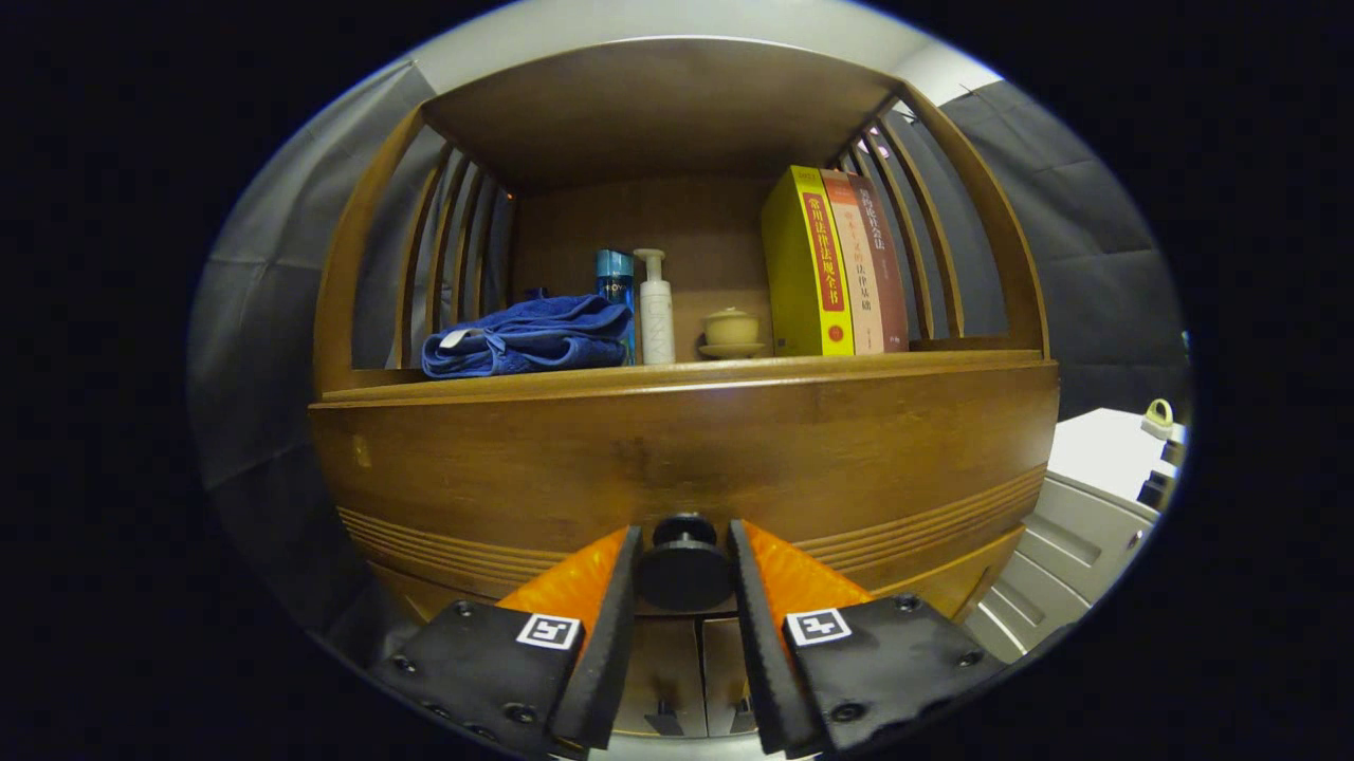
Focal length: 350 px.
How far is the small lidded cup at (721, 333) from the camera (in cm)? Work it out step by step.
Actual size ≈ 7.6 cm
Edge pixels: (701, 333), (760, 333)
Size in the image = 760 - 701 = 59 px
Distance = focal length * actual size / size in the image = 350 * 7.6 / 59 = 45.1 cm
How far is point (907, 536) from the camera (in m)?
0.16
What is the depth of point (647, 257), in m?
0.46
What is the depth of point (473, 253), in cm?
36.9
